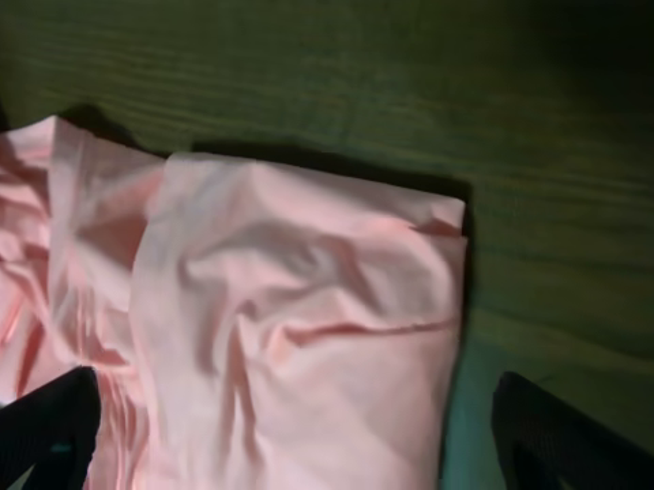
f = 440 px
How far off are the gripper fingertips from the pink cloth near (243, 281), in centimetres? 12.6 centimetres.
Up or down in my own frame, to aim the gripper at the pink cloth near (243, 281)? Down.
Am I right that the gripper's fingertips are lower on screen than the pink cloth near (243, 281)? Yes.
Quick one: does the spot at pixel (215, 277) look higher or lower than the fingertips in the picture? Higher.
